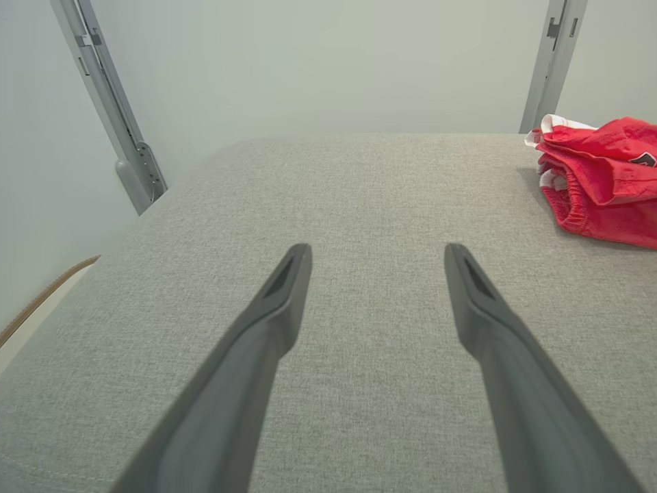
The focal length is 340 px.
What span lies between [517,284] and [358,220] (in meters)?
0.149

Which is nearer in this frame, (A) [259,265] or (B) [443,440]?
(B) [443,440]

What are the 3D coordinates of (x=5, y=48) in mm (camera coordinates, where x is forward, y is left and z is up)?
(531, 502, 307)

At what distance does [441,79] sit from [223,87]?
1.649ft

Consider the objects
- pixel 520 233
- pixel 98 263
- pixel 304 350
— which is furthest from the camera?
pixel 98 263

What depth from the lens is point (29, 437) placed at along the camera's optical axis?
0.727ft

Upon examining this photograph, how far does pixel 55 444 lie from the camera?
21.6cm

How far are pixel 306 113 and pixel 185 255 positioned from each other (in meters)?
0.592

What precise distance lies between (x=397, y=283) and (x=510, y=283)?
87mm

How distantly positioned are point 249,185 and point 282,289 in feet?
1.113

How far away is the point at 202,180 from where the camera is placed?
0.449m

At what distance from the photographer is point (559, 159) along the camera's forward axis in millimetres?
277

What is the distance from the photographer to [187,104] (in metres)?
0.835

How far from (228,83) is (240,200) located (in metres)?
0.541

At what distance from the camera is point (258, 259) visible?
29.9cm

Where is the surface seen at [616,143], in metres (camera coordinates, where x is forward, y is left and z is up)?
(0.254, -0.244, 0.088)

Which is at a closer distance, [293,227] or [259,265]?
[259,265]

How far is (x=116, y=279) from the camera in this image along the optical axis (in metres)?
0.311

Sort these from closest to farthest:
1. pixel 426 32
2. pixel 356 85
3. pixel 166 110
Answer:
pixel 426 32 → pixel 356 85 → pixel 166 110

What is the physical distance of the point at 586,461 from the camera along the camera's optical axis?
48 millimetres

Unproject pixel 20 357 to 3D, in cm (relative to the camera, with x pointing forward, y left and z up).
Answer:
(27.4, 23.7, -8.6)

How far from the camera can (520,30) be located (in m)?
0.627

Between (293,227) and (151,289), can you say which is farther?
(293,227)
